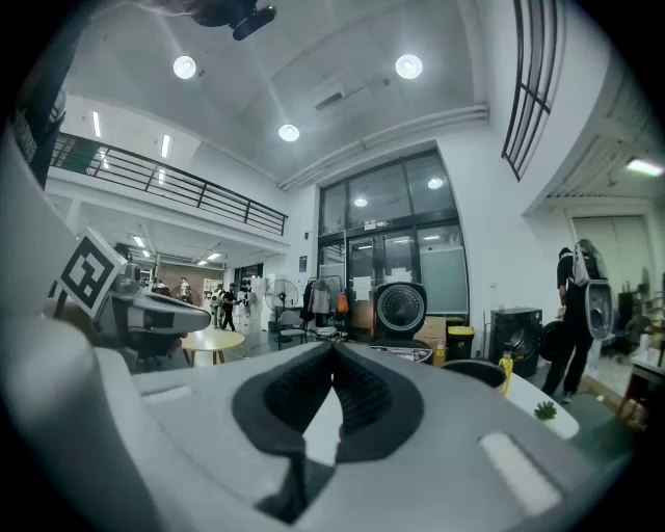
Prompt: Range to point <286, 343> in meters? A rough figure will do.
Response: 3.2

Prompt: Range to point <271, 316> in meters? A rough figure will do.
Response: 4.1

Prompt: Range to point <322, 293> in meters? A rough figure will do.
Response: 3.7

